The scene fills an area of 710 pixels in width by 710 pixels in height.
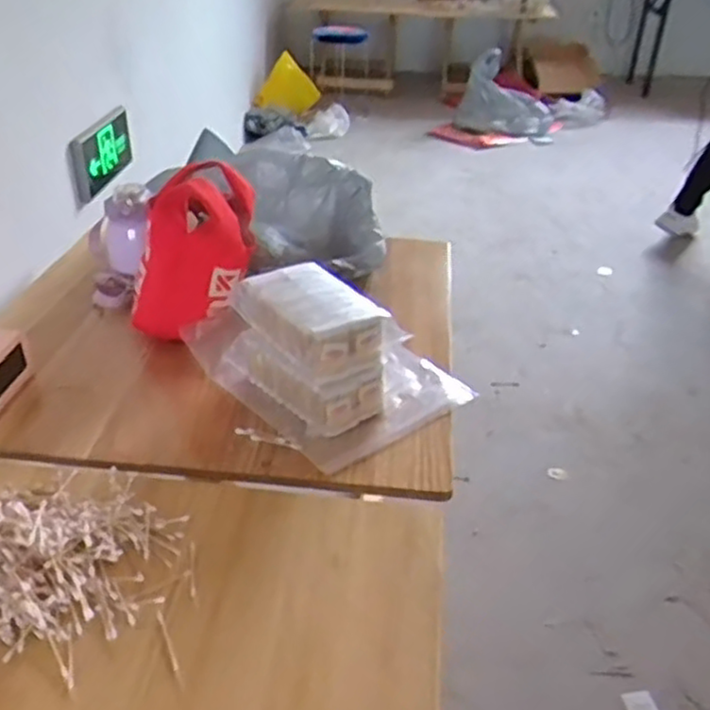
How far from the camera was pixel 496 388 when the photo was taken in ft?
6.919

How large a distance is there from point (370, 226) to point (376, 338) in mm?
497

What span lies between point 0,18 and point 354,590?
5.176ft

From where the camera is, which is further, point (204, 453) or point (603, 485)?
point (603, 485)

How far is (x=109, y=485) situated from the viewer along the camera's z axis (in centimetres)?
89.8

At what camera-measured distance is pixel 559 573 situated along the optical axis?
160.7 centimetres

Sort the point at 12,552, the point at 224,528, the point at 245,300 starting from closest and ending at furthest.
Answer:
the point at 12,552, the point at 224,528, the point at 245,300

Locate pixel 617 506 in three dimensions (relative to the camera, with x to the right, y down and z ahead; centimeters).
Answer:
(66.0, 38.2, 184.6)

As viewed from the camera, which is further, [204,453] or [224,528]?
[204,453]

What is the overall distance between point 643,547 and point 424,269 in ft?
2.780

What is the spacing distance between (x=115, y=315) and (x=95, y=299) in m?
0.061

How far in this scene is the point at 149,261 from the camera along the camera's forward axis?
1.177 meters

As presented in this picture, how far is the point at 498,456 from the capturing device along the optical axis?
72.92 inches

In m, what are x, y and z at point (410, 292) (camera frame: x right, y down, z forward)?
(0.101, -0.115, 1.346)

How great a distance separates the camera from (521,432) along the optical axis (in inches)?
76.55

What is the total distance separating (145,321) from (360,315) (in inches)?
16.71

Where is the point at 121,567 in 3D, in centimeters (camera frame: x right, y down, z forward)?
(-25.5, 23.2, 80.0)

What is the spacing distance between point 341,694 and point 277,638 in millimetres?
88

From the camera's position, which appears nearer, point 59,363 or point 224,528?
point 224,528

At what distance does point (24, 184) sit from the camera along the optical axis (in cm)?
166.9

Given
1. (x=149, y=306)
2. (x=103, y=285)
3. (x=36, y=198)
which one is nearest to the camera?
(x=149, y=306)

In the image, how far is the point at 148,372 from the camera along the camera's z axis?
3.822ft

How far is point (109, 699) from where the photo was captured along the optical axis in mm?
685
